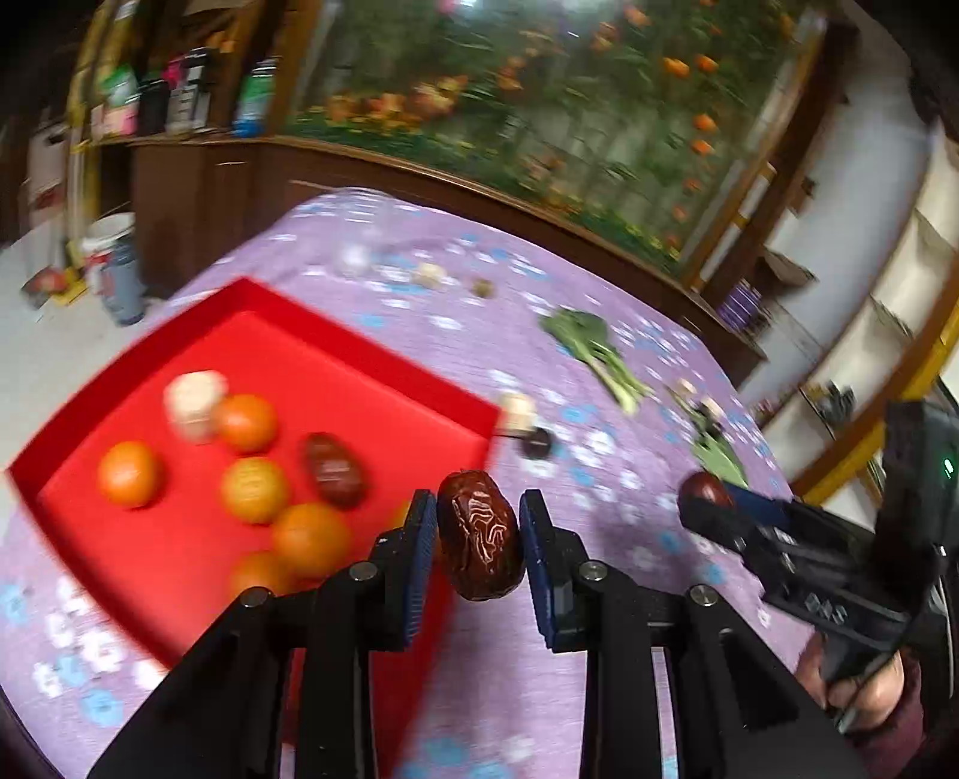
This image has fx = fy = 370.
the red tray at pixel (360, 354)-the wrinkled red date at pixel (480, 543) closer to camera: The wrinkled red date
